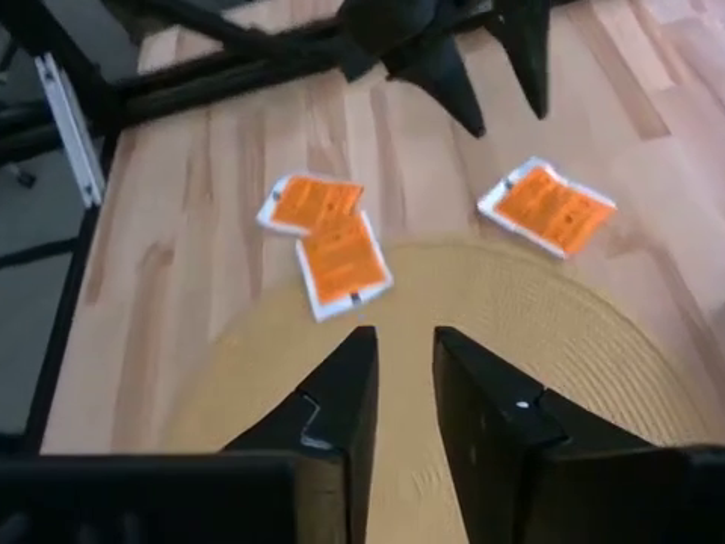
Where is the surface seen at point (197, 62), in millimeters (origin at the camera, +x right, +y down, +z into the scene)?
(-195, -248, 576)

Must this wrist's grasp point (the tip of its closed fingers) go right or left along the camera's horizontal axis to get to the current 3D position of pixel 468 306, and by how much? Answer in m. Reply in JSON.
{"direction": "right", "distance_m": 0.066}

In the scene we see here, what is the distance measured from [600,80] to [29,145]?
65.3 cm

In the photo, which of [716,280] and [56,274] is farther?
[56,274]

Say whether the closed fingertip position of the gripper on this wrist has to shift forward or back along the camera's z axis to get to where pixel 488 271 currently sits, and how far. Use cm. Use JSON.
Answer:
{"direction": "forward", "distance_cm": 25.9}

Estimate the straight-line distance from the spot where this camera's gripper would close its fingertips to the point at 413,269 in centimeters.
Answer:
27.8

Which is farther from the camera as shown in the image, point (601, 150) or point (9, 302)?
point (9, 302)

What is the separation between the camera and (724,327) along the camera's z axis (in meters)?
0.307

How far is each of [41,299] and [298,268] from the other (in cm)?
165.4

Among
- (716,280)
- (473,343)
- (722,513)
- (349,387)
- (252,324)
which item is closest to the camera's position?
(722,513)

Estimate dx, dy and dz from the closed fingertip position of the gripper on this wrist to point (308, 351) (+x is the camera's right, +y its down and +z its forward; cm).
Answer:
(-5.2, 4.2, 26.2)

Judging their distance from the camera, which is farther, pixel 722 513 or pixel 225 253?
pixel 225 253

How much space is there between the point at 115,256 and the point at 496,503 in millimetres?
484

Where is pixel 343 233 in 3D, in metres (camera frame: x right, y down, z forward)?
(-0.016, -0.033, 0.414)

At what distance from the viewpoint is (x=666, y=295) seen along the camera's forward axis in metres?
0.326

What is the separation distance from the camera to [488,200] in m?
0.397

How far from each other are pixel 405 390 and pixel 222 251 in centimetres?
21.5

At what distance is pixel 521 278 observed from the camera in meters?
0.358

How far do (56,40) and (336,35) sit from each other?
0.285 metres

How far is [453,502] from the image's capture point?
29.5cm

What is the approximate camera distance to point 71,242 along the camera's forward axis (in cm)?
179.8

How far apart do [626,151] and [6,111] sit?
736mm

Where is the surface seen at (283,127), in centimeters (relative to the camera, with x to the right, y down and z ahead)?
(-8.3, -15.2, 51.4)

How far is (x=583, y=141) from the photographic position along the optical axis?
40.8 centimetres

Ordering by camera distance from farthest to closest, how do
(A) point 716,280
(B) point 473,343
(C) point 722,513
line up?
1. (A) point 716,280
2. (B) point 473,343
3. (C) point 722,513

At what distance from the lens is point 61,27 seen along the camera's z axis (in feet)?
1.585

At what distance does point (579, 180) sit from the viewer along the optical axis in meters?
0.390
